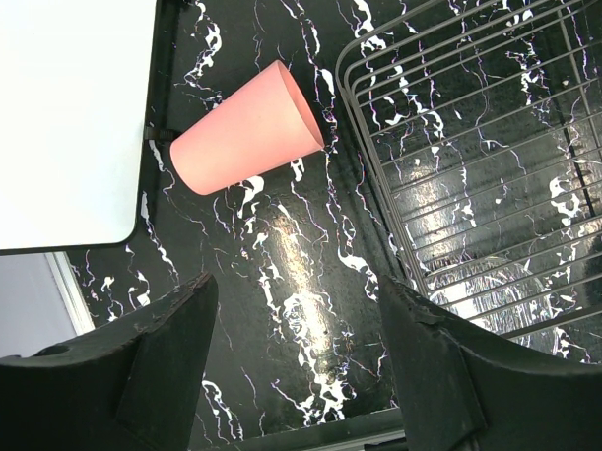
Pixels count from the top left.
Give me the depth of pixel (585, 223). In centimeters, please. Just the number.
38
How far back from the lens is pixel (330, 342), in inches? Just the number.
17
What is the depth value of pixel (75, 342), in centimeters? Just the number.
8
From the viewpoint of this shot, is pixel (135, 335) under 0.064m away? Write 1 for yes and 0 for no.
0
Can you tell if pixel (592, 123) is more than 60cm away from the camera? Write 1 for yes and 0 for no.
0
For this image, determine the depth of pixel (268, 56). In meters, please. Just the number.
0.39
